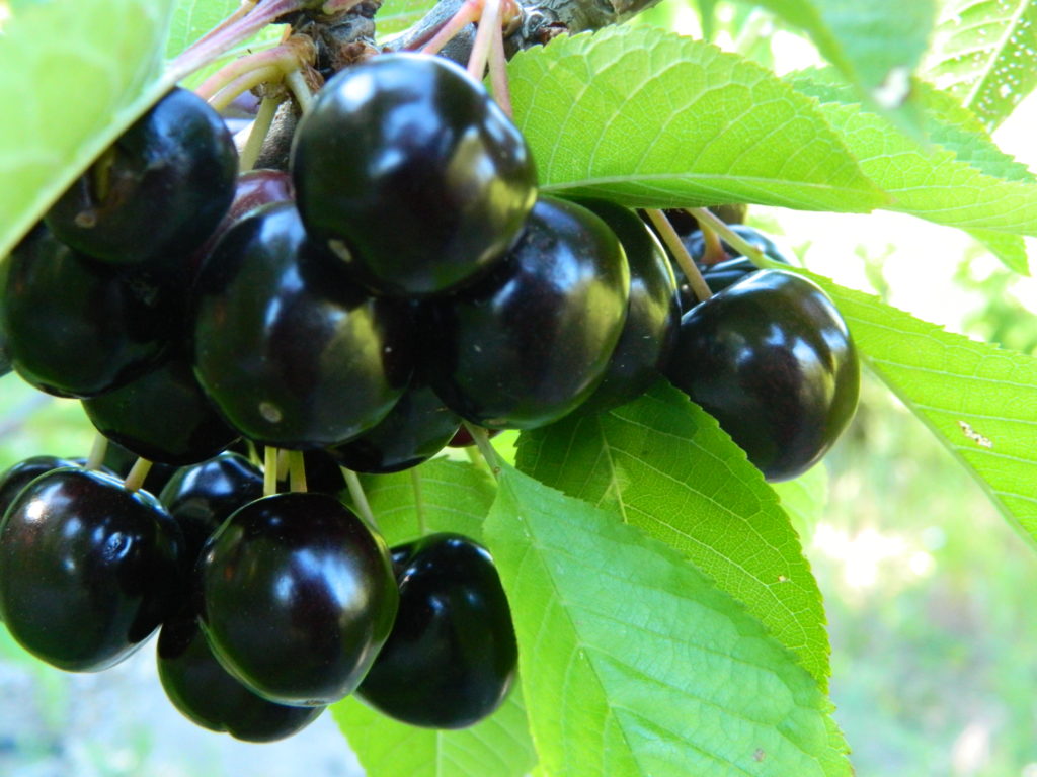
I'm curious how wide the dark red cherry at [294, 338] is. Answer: I'd estimate 0.9in.
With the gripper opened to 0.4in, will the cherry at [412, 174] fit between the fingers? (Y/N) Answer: N.
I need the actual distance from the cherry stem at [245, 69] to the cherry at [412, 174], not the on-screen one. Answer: I get 1.4in.
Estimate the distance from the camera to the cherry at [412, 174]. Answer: Depth: 5.5in.
